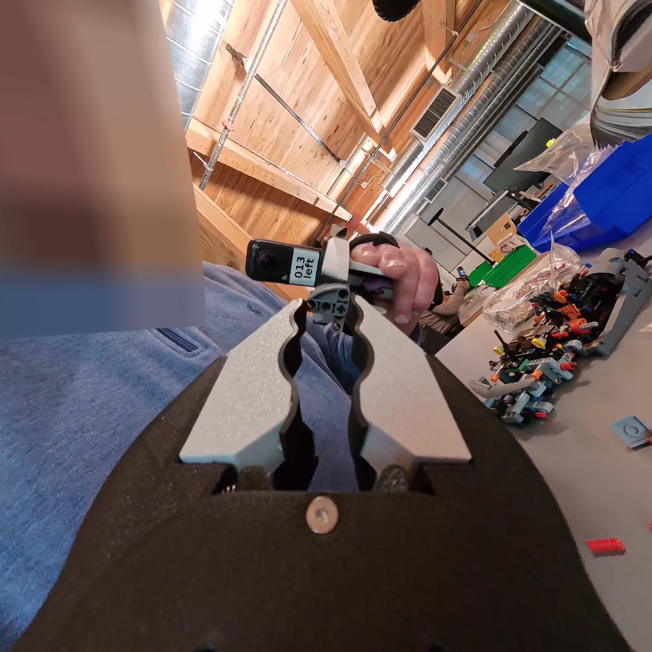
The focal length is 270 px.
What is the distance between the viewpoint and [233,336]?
334 mm

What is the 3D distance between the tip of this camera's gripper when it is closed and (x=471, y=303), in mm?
2294

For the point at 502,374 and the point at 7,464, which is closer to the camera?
the point at 7,464

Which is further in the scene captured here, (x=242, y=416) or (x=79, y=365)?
(x=79, y=365)

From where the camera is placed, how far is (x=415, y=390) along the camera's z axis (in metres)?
0.080

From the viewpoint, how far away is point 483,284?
93.03 inches

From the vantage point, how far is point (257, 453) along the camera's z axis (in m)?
0.065

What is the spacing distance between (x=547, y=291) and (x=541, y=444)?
17.8 centimetres

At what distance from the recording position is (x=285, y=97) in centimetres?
281.9

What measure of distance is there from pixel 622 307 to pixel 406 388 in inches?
12.68

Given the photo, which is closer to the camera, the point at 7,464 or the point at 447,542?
the point at 447,542

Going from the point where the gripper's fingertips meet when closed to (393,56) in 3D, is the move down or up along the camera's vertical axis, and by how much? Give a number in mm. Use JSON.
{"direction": "up", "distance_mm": 3432}

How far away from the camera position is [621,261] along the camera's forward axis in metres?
0.278

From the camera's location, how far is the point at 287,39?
2399mm

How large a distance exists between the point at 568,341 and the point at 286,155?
384.4cm

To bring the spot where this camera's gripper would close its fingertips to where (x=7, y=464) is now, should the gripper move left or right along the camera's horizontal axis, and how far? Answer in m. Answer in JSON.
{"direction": "left", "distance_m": 0.185}

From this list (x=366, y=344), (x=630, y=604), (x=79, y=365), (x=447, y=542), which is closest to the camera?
(x=447, y=542)

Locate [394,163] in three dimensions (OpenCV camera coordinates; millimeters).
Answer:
(1103, -2637, 4431)

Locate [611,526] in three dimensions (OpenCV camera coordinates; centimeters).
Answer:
(15.9, 11.2, 15.3)

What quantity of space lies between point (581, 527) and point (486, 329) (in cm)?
48.6

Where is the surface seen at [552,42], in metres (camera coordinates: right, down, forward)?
(4.101, -5.121, 4.949)

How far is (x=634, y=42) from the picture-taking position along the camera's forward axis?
8.10 inches

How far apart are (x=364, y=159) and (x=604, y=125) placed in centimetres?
513.9

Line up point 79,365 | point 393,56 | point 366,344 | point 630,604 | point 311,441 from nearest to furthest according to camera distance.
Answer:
1. point 366,344
2. point 630,604
3. point 79,365
4. point 311,441
5. point 393,56

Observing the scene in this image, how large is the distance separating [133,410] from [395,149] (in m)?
5.717

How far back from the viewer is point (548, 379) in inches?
10.72

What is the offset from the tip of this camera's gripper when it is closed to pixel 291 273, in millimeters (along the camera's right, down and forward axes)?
(-39, -44, 152)
